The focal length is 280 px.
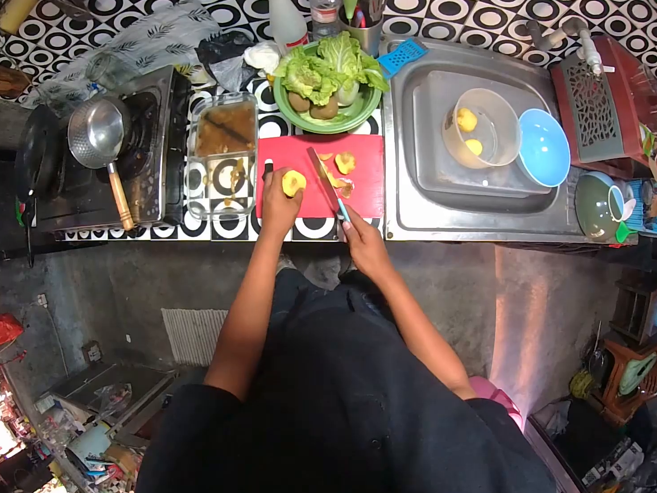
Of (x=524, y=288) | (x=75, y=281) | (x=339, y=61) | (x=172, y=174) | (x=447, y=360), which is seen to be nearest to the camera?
(x=447, y=360)

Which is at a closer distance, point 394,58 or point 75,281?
point 394,58

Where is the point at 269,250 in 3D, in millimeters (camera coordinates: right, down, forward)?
(-104, 6, 479)

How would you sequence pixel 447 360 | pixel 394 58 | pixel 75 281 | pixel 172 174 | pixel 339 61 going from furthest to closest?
pixel 75 281 > pixel 172 174 > pixel 394 58 > pixel 339 61 > pixel 447 360

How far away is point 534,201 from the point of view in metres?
0.586

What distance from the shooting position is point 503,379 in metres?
1.483

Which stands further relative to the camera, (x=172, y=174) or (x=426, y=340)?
(x=172, y=174)

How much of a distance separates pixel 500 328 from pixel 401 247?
872 mm

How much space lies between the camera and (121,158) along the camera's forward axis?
49.2 centimetres

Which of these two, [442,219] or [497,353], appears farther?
[497,353]

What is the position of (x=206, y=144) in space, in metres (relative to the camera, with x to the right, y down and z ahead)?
(-0.295, -0.248, 0.588)

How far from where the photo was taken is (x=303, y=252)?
145.9 cm

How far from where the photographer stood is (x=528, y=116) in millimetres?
442

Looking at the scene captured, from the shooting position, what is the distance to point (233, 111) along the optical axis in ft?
1.841

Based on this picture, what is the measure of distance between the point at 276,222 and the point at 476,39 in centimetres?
67.7

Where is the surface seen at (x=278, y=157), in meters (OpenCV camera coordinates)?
(-0.111, -0.198, 0.582)

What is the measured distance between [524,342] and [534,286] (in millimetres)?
430

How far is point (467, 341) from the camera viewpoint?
1.436m

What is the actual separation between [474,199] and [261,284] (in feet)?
1.734

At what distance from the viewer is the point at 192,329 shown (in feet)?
5.002

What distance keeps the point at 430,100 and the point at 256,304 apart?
550 mm

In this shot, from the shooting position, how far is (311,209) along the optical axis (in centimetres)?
59.0

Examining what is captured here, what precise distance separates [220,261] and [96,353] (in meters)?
1.527
